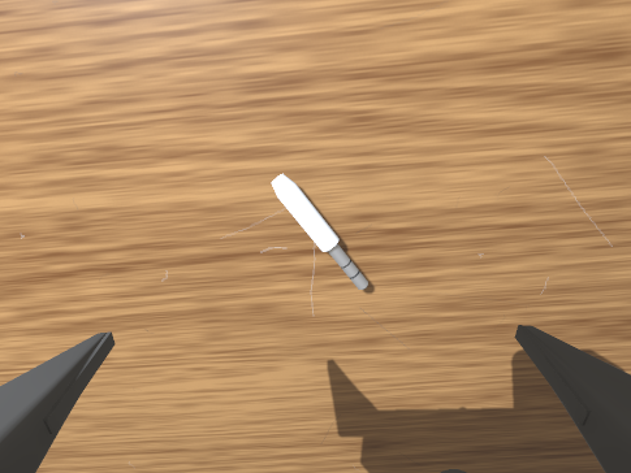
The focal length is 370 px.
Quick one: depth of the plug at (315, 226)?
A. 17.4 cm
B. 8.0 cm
A
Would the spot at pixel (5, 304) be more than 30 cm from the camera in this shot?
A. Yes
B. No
B
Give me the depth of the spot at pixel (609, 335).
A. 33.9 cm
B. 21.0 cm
B
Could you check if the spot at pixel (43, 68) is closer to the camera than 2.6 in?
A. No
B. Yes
A
